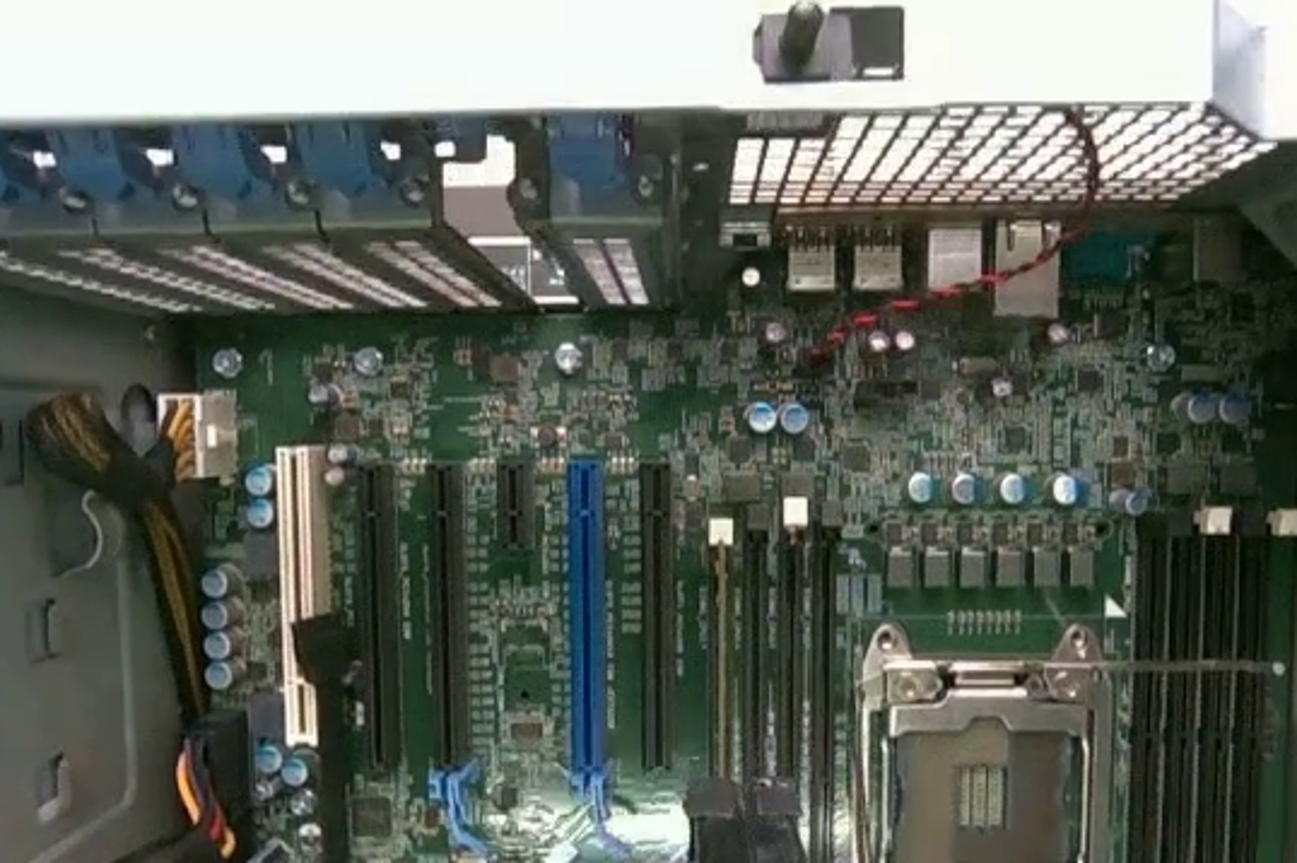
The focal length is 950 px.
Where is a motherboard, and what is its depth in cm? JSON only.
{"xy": [640, 555], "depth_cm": 27.9}
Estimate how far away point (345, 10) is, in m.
0.123
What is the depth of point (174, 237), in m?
0.173
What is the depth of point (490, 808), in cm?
28.6
